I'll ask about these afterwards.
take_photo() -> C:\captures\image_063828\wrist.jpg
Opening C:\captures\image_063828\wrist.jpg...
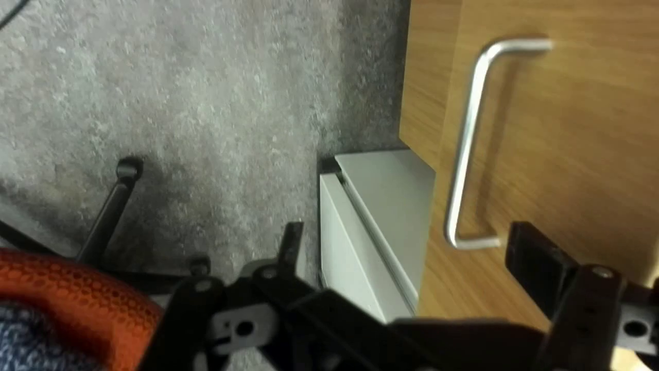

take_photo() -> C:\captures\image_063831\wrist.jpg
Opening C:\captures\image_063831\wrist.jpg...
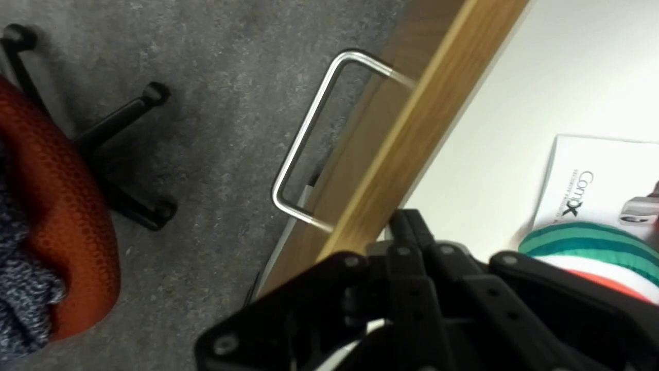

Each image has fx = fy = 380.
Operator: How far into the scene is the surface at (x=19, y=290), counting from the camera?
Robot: Along the camera's viewing axis, the surface at (x=19, y=290) is 23.4 inches out.
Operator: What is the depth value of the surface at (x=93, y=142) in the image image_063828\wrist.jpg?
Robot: The z-distance from the camera to the surface at (x=93, y=142) in the image image_063828\wrist.jpg is 36.1 inches.
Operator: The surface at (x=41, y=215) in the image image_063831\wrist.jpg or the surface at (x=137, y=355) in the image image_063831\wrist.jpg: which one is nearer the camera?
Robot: Between the surface at (x=41, y=215) in the image image_063831\wrist.jpg and the surface at (x=137, y=355) in the image image_063831\wrist.jpg, the one closer to the camera is the surface at (x=41, y=215) in the image image_063831\wrist.jpg.
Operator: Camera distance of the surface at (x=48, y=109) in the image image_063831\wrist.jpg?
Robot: The surface at (x=48, y=109) in the image image_063831\wrist.jpg is at a depth of 42.2 inches.
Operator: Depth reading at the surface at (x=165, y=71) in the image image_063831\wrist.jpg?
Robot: Along the camera's viewing axis, the surface at (x=165, y=71) in the image image_063831\wrist.jpg is 39.5 inches out.
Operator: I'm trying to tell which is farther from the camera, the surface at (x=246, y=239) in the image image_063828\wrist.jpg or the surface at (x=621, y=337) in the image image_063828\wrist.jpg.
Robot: Given the surface at (x=246, y=239) in the image image_063828\wrist.jpg and the surface at (x=621, y=337) in the image image_063828\wrist.jpg, the farther one from the lens is the surface at (x=246, y=239) in the image image_063828\wrist.jpg.
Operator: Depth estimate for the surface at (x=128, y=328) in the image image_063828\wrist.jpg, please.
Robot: Looking through the camera, the surface at (x=128, y=328) in the image image_063828\wrist.jpg is about 22.7 inches away.
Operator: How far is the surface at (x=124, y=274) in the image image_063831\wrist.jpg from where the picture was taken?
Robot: The distance between the lens and the surface at (x=124, y=274) in the image image_063831\wrist.jpg is 49.5 inches.
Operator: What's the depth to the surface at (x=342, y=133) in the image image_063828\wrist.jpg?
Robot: The picture puts the surface at (x=342, y=133) in the image image_063828\wrist.jpg at a depth of 39.6 inches.
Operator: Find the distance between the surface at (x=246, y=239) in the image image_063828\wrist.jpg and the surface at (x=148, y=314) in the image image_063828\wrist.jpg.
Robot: Going straight from the surface at (x=246, y=239) in the image image_063828\wrist.jpg to the surface at (x=148, y=314) in the image image_063828\wrist.jpg covers 19.9 inches.
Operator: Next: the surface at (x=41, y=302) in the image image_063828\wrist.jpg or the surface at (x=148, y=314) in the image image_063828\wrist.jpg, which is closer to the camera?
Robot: Between the surface at (x=148, y=314) in the image image_063828\wrist.jpg and the surface at (x=41, y=302) in the image image_063828\wrist.jpg, the nearer to the camera turns out to be the surface at (x=41, y=302) in the image image_063828\wrist.jpg.
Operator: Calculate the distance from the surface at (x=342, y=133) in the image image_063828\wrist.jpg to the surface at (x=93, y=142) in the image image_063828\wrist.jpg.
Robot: The real-world distance between the surface at (x=342, y=133) in the image image_063828\wrist.jpg and the surface at (x=93, y=142) in the image image_063828\wrist.jpg is approximately 24.1 inches.
